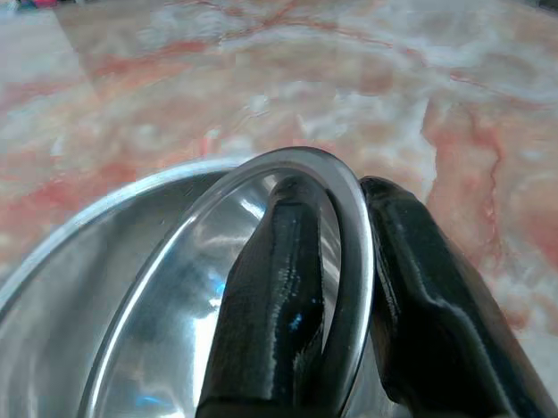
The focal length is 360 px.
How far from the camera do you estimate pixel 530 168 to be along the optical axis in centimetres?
24.1

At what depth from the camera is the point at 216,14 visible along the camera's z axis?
1.795 feet

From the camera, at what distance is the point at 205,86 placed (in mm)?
364

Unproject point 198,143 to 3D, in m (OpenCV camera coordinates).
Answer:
(-0.065, -0.053, 0.289)

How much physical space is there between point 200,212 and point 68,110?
289 mm

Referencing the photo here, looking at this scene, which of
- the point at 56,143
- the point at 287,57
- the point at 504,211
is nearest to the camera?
the point at 504,211

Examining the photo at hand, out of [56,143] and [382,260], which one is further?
[56,143]

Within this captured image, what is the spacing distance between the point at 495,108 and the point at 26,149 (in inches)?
15.73

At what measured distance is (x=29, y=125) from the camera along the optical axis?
0.339 m

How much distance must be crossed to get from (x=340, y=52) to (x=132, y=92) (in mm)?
231

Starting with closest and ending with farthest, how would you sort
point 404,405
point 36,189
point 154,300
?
1. point 404,405
2. point 154,300
3. point 36,189

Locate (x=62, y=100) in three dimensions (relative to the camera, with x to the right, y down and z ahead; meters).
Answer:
(-0.225, -0.114, 0.371)

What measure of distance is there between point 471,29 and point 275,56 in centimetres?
24.2

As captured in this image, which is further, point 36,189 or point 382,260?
point 36,189

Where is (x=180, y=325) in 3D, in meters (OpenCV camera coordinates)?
(-0.040, 0.048, 0.147)

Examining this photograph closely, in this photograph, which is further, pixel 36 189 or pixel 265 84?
pixel 265 84

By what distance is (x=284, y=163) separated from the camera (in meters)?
0.115

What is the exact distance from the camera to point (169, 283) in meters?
0.152

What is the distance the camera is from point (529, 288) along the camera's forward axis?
17.7 centimetres

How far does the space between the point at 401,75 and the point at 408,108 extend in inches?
2.60

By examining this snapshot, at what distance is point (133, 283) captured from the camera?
0.151 m

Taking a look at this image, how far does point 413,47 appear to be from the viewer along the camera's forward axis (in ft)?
1.321

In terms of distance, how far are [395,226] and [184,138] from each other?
25.7 cm
